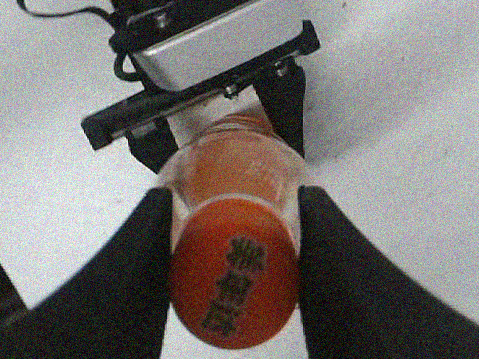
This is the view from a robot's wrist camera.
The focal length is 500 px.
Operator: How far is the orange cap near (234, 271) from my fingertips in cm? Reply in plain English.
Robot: The gap between the jaw tips and the orange cap near (234, 271) is about 2.0 centimeters.
